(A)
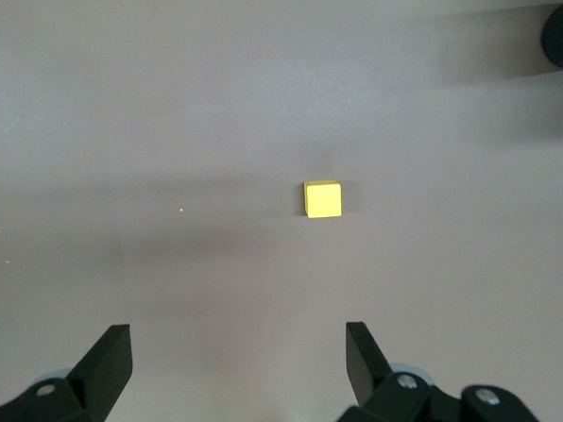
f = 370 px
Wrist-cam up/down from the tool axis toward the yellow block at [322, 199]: up
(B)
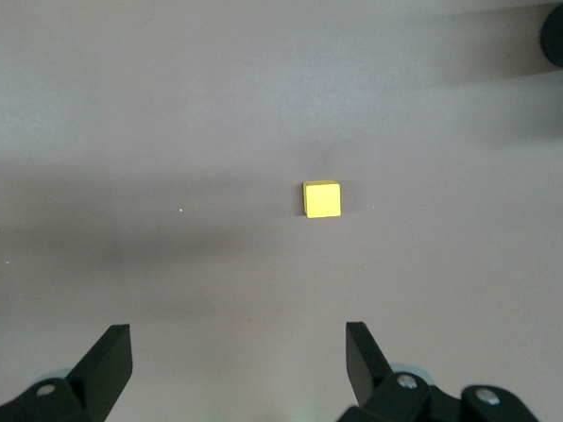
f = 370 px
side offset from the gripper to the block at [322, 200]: 0.103 m to the right
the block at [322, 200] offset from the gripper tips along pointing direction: 0.383 m
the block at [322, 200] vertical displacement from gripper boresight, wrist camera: 0.010 m up
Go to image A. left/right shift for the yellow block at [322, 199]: 0.103 m to the right
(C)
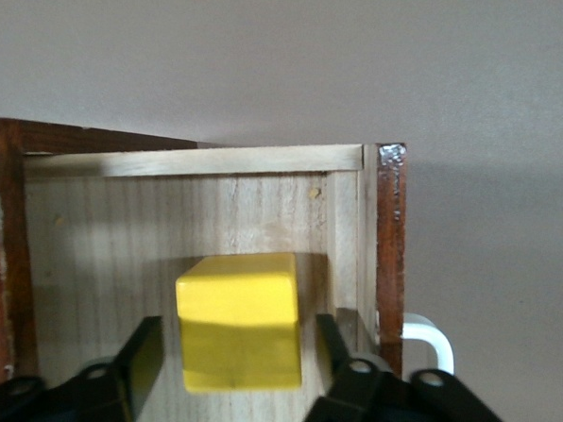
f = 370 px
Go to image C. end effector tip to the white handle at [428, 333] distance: 0.084 m
